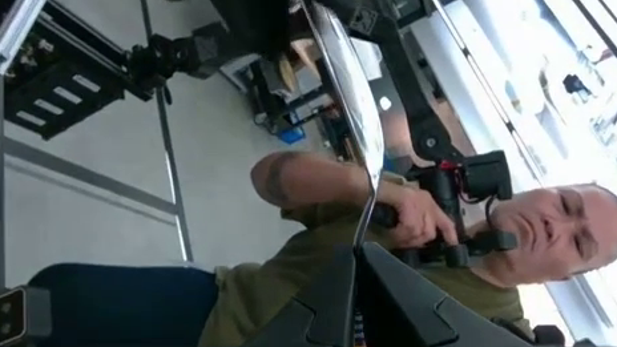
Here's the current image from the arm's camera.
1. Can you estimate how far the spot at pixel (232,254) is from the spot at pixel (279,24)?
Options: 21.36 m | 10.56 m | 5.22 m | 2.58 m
2.58 m
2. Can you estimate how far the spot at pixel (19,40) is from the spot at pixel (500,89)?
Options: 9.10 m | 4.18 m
4.18 m
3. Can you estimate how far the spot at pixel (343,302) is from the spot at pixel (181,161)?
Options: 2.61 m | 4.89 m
2.61 m
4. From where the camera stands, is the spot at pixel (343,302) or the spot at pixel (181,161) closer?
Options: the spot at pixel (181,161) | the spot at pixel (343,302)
the spot at pixel (343,302)
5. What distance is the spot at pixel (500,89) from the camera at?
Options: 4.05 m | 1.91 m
4.05 m
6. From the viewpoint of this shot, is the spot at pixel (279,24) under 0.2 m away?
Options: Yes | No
Yes
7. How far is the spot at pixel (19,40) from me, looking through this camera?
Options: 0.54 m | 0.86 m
0.54 m
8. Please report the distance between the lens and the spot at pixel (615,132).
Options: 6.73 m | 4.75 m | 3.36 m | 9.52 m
3.36 m
